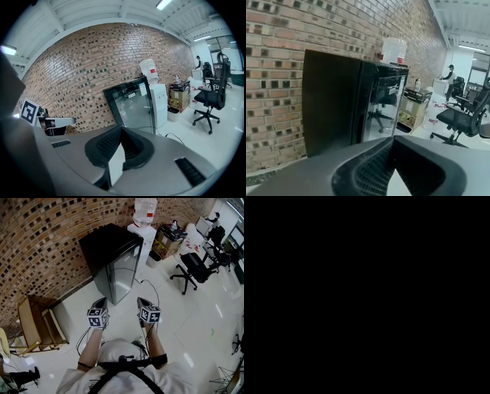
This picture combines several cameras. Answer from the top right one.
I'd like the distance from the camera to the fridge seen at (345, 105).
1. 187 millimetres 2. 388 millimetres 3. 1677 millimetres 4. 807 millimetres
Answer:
2
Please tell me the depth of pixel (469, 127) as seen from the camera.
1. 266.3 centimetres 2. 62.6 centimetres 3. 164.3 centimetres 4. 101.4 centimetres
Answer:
4
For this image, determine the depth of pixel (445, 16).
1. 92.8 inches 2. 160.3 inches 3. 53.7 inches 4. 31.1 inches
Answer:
1
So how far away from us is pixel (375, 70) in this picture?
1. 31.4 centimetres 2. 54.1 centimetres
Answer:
1
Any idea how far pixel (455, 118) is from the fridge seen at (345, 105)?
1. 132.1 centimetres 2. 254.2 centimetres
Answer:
1
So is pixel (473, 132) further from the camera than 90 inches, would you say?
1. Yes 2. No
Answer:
2
